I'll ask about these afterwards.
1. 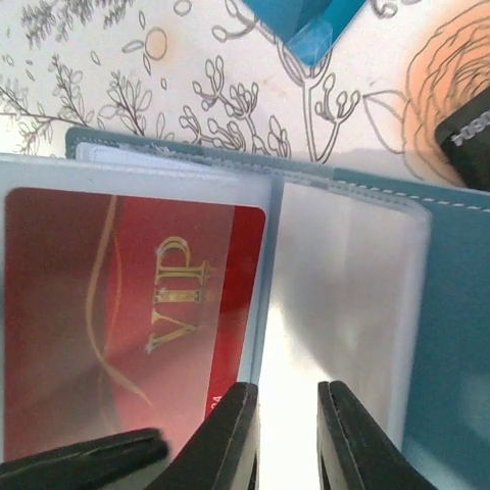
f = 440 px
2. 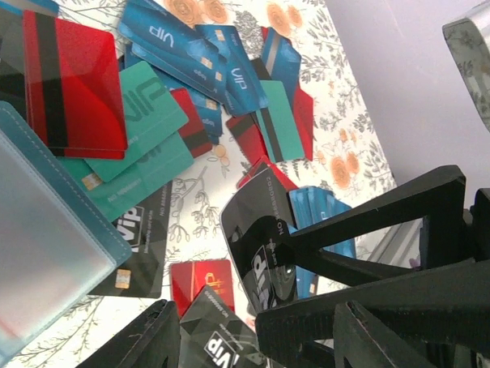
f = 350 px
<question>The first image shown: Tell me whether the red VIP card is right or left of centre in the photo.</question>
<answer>left</answer>
